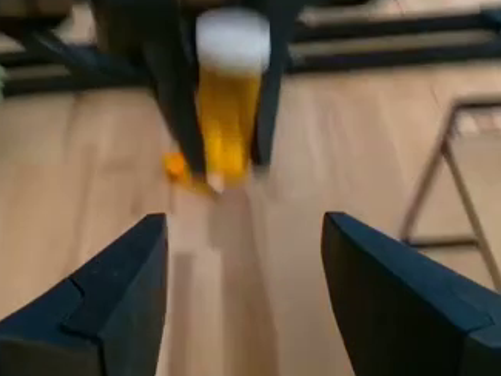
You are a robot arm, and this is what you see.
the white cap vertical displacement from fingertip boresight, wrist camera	up: 1.3 inches
